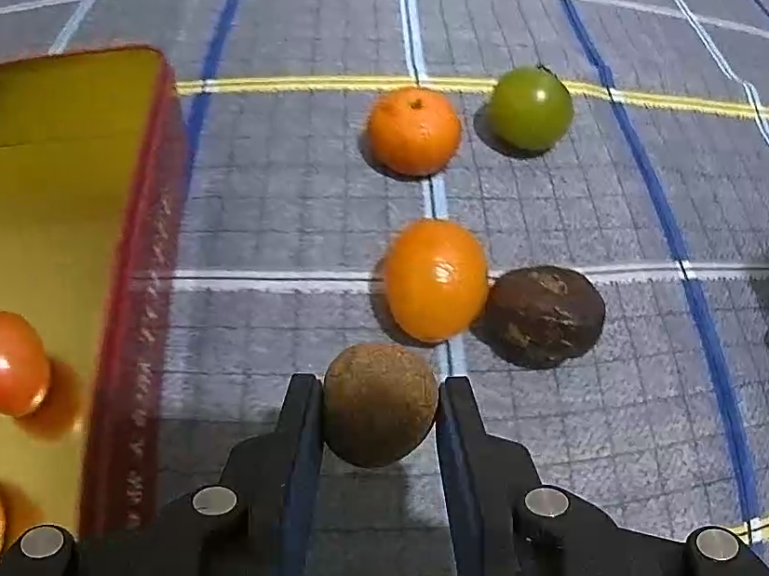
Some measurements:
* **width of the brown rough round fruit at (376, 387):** 2.2 centimetres
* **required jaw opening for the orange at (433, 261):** 3.2 centimetres
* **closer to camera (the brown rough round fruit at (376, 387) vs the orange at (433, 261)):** The brown rough round fruit
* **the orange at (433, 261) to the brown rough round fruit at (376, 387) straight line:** 6.9 centimetres
